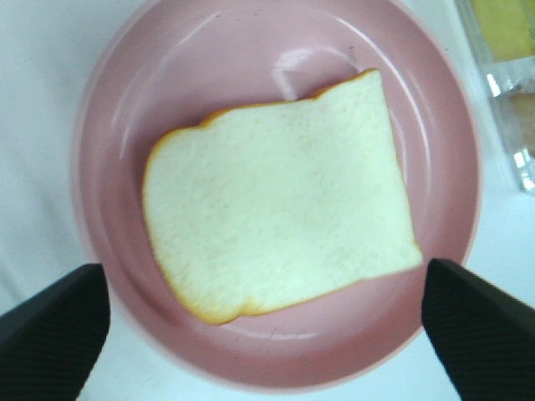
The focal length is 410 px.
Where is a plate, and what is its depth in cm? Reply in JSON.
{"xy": [185, 60], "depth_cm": 19.8}
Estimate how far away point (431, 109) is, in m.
0.237
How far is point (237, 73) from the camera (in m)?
0.210
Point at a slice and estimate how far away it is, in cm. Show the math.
Pixel: (276, 204)
Endpoints: (150, 237), (400, 168)
Span in the image = sqrt((400 - 150)**2 + (237 - 168)**2) = 259 px
True span ~ 12.9 cm
Depth = focal length * true span / span in the image = 410 * 12.9 / 259 = 20.4 cm
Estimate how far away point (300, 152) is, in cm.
20.0
